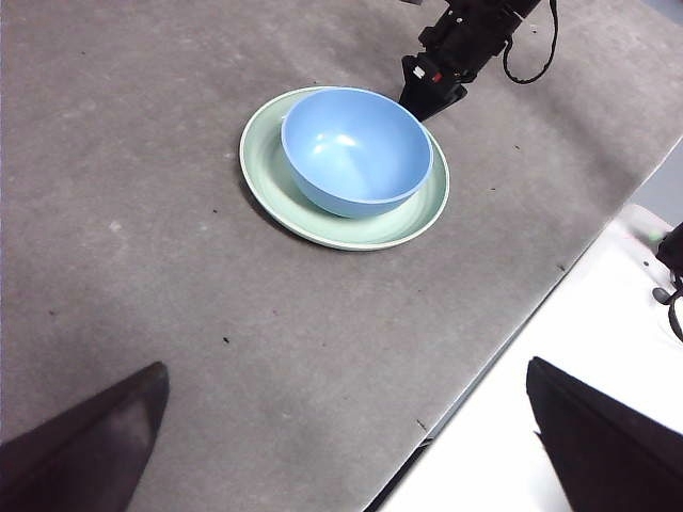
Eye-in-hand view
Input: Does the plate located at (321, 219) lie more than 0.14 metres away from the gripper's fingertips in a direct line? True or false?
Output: True.
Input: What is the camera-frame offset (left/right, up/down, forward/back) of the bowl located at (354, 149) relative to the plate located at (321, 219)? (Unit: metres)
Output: Right 0.031 metres / up 0.076 metres / forward 0.056 metres.
